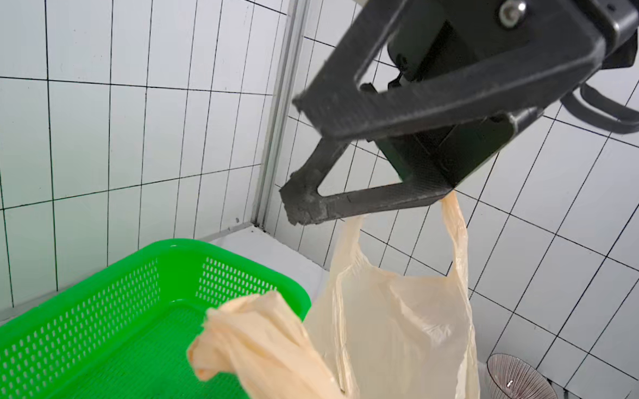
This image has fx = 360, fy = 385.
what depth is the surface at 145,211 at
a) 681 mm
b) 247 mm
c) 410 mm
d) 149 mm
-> a
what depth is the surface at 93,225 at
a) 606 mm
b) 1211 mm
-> a
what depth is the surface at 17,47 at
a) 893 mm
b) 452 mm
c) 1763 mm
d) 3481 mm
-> b
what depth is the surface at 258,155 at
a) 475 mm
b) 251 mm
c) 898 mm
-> c
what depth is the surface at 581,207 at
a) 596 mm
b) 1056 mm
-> a
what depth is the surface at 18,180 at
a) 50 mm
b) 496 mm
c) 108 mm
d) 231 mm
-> b
